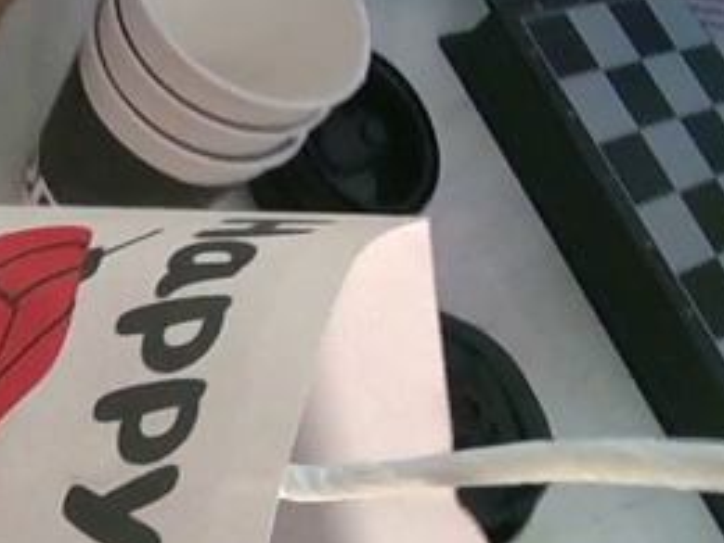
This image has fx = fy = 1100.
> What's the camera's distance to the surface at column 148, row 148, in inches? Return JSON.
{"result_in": 14}
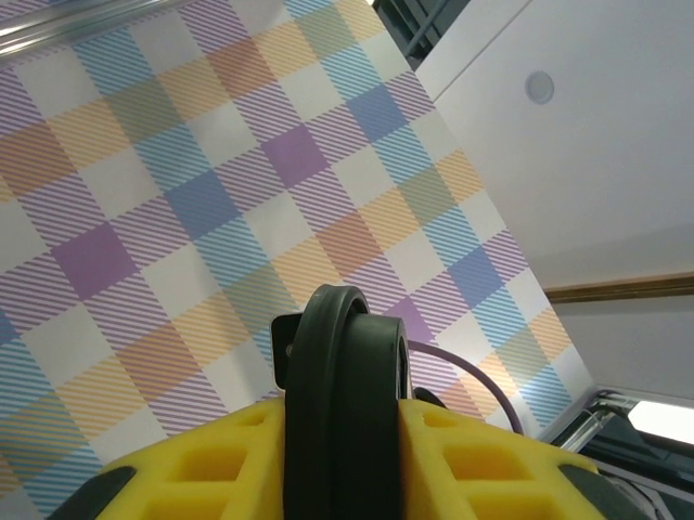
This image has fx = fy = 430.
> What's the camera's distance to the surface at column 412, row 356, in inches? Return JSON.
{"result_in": 29}
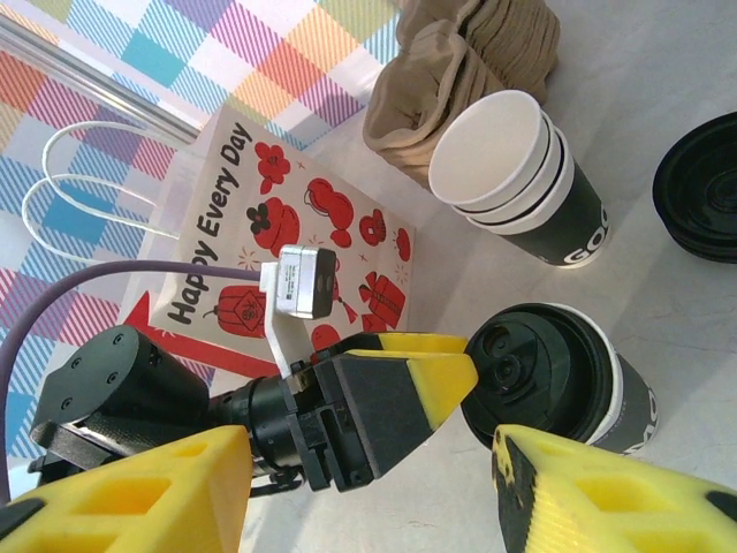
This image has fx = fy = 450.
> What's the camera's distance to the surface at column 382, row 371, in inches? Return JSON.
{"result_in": 8}
